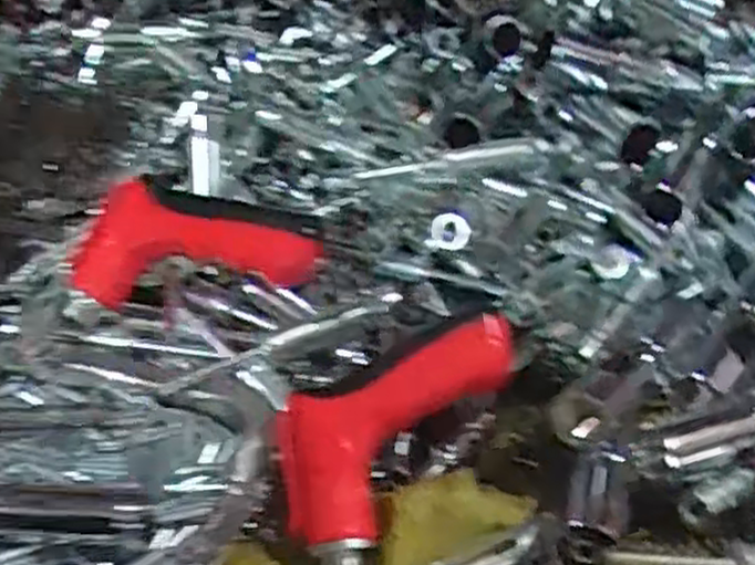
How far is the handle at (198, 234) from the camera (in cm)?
45.7
